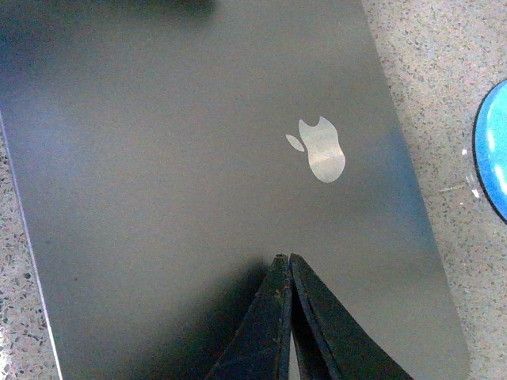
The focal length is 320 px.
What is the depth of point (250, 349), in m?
0.061
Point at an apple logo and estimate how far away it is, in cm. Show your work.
Pixel: (328, 144)
Edges: (300, 119), (341, 173)
Size in pixels = sqrt((341 - 300)**2 + (173 - 119)**2) = 68 px
Physical size ~ 2.9 cm
Distance = focal length * physical size / size in pixels = 320 * 2.9 / 68 = 13.6 cm
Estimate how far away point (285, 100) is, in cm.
12.4
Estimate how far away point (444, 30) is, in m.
0.251
